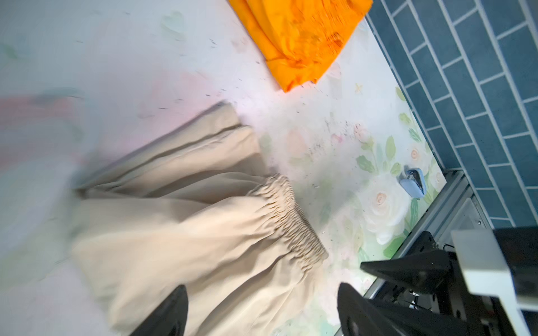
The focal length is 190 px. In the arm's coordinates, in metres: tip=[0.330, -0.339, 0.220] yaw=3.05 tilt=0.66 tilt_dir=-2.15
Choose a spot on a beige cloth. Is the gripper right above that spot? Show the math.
Beige cloth: pixel (183, 216)
Spot straight below the gripper: (217, 238)
Error right in the picture ≈ -0.041 m
Error up in the picture ≈ 0.027 m
Picture right, in the arm's axes = (cos(yaw), sin(yaw)) = (cos(3.05), sin(3.05)) = (-0.996, 0.091)
Picture up, in the arm's axes = (-sin(yaw), cos(yaw)) = (-0.091, -0.996)
Move = error right × picture right + error up × picture up = -0.041 × (-0.996, 0.091) + 0.027 × (-0.091, -0.996) = (0.038, -0.031) m
New position = tip + move = (0.330, -0.339) + (0.038, -0.031) = (0.368, -0.370) m
Length of the move = √(0.038² + (-0.031)²) = 0.049 m
Lined up (within 0.02 m)? 0.049 ≥ 0.02, so no
